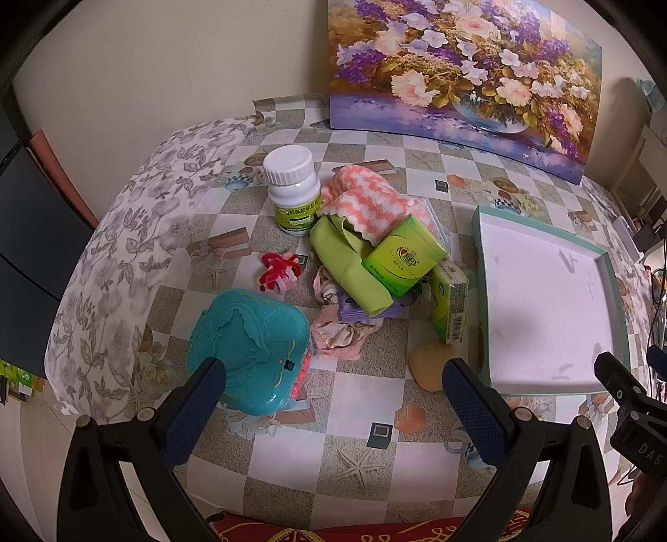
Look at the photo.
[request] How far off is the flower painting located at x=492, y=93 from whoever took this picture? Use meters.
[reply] 0.302 m
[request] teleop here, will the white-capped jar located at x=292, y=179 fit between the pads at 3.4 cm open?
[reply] no
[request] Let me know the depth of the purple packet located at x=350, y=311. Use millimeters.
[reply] 230 mm
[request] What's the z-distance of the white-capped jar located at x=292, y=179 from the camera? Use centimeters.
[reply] 23.3 cm
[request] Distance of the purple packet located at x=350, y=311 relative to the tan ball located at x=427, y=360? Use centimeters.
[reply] 8.8 cm
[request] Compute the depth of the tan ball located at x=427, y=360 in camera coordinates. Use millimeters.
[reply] 224 mm
